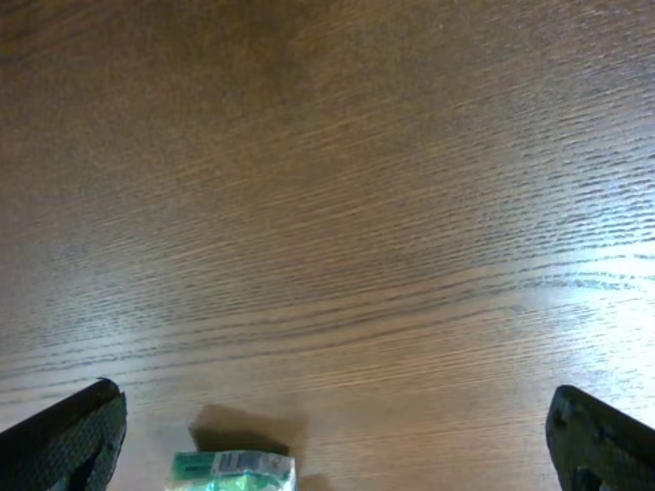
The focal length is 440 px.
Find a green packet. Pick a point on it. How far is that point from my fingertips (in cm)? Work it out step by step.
Where the fingertips would meet: at (333, 406), depth: about 9.5 cm
Green packet: at (246, 469), depth: about 25.2 cm
Ahead = object depth - fingertip depth = 25.2 - 9.5 = 15.7 cm
Right of the fingertips: about -5.0 cm
Down from the fingertips: about 9.5 cm
Total distance = sqrt(ahead^2 + right^2 + down^2) = sqrt(15.7^2 + (-5.0)^2 + 9.5^2) = 19.0 cm
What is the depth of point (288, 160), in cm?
18.1
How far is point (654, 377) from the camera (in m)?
0.21
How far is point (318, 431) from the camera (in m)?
0.25
